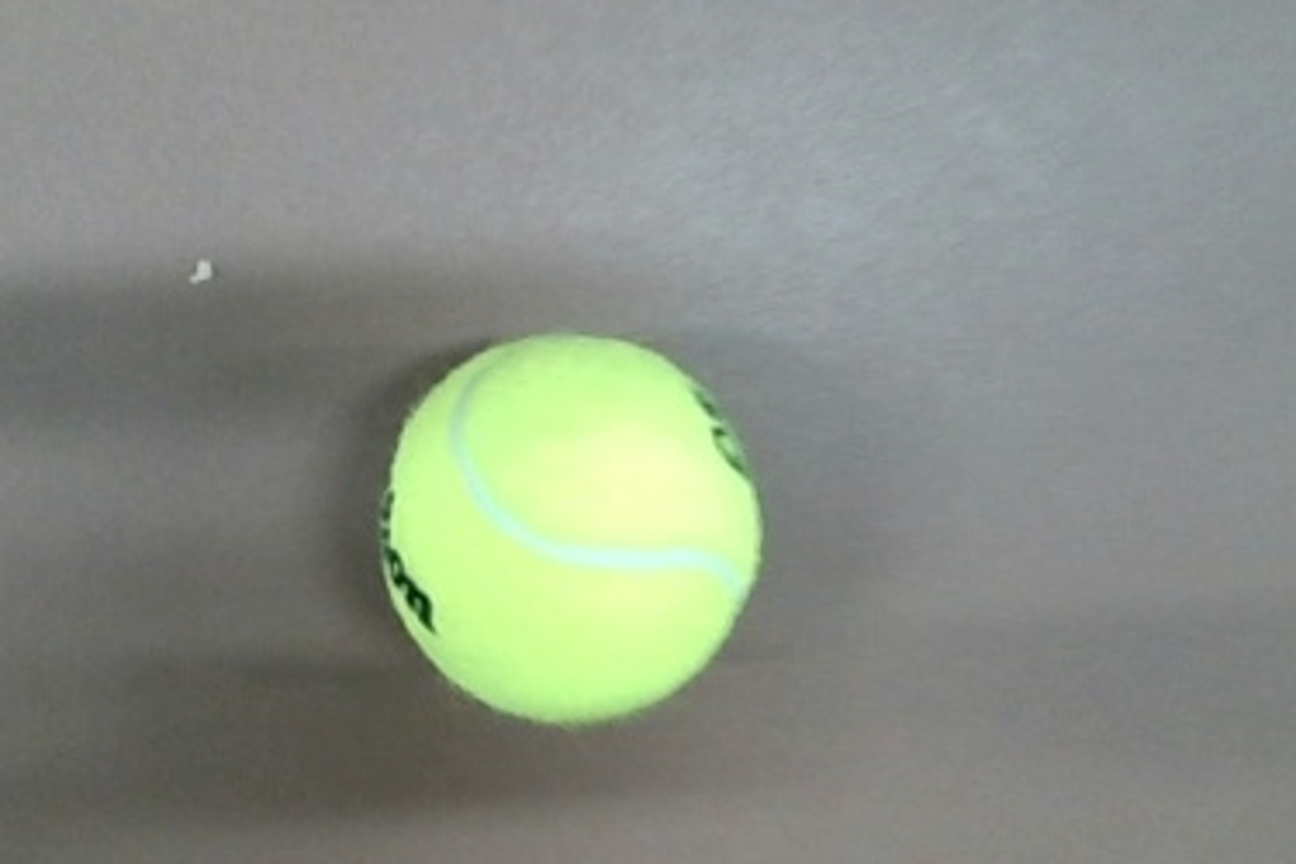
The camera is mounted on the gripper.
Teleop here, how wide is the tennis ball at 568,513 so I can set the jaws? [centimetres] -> about 6.5 centimetres
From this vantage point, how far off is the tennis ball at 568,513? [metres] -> about 0.218 metres
